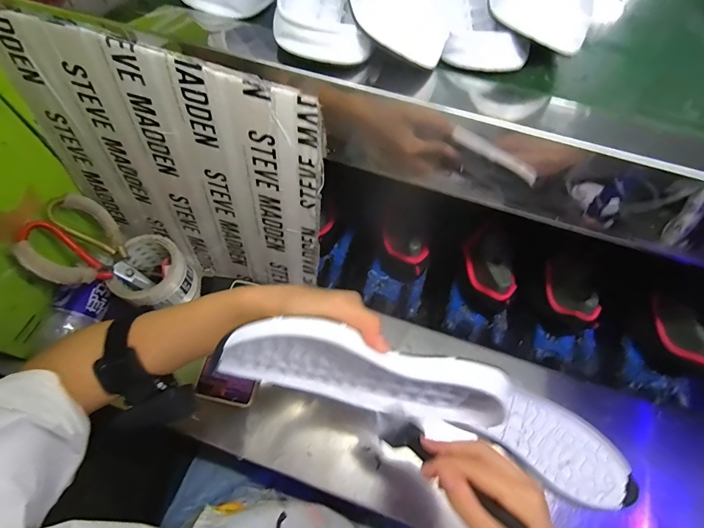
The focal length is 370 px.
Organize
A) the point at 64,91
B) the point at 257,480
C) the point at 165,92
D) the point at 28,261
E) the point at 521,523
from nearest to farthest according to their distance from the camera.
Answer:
the point at 521,523
the point at 165,92
the point at 64,91
the point at 28,261
the point at 257,480

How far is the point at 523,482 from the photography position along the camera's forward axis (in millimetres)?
285

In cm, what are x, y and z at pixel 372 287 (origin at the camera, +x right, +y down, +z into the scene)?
(3.4, 3.9, 61.6)

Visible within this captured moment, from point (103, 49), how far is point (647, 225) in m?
0.794

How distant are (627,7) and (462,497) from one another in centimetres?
47.0

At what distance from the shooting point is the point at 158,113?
1.177 ft

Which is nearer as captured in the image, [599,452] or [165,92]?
[165,92]

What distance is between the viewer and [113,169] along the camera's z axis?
457 millimetres

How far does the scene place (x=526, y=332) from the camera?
595 mm

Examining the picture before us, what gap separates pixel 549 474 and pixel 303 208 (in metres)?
0.445

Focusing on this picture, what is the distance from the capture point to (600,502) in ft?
1.480

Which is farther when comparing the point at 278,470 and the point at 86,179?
the point at 278,470

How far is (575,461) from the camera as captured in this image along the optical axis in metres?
0.474

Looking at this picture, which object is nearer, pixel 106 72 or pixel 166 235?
pixel 106 72

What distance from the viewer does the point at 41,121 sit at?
425mm

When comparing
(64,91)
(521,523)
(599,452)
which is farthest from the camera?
(599,452)

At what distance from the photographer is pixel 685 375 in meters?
0.564

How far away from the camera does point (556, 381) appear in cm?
55.6

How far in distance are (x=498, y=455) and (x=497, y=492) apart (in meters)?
0.030

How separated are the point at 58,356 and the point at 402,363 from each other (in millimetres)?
293

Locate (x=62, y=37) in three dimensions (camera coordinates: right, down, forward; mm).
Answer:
(-256, -200, 328)

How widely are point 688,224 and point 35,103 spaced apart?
3.059 feet

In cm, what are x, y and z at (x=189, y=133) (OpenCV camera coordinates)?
(-16.0, -12.8, 36.5)
